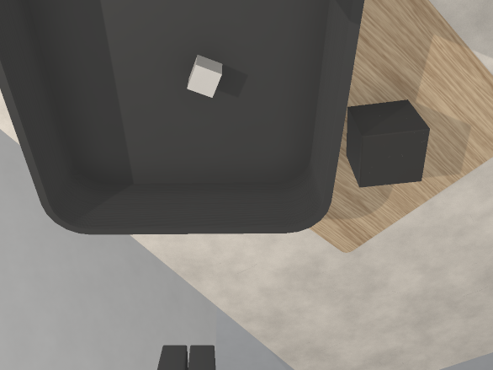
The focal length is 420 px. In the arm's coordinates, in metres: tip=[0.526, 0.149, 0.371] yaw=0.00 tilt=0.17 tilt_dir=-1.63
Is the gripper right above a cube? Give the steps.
Cube: pixel (204, 76)
Going straight down, the gripper lands at: (216, 22)
Offset right in the picture ≈ -0.011 m
Offset up in the picture ≈ -0.041 m
Picture right, in the arm's axes = (cos(yaw), sin(yaw)) = (cos(0.00), sin(0.00)) = (1.000, 0.000)
Picture up, in the arm's axes = (-sin(yaw), cos(yaw)) = (0.000, 1.000)
Move = offset right × picture right + offset up × picture up = -0.011 × (1.000, 0.000) + (-0.041) × (0.000, 1.000) = (-0.011, -0.041) m
Goal = tip + move = (0.526, 0.149) + (-0.011, -0.041) = (0.515, 0.108) m
Distance to move = √((-0.011)² + (-0.041)²) = 0.042 m
Lined up (within 0.02 m)? 0.042 ≥ 0.02, so no
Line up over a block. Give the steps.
Block: pixel (386, 143)
Going straight down, the gripper lands at: (216, 22)
Offset right in the picture ≈ 0.156 m
Offset up in the picture ≈ -0.092 m
Picture right, in the arm's axes = (cos(yaw), sin(yaw)) = (cos(0.00), sin(0.00)) = (1.000, 0.000)
Picture up, in the arm's axes = (-sin(yaw), cos(yaw)) = (0.000, 1.000)
Move = offset right × picture right + offset up × picture up = 0.156 × (1.000, 0.000) + (-0.092) × (0.000, 1.000) = (0.156, -0.092) m
Goal = tip + move = (0.526, 0.149) + (0.156, -0.092) = (0.682, 0.057) m
Distance to move = √(0.156² + (-0.092)²) = 0.181 m
Lined up to begin with (within 0.02 m)? 0.181 ≥ 0.02, so no
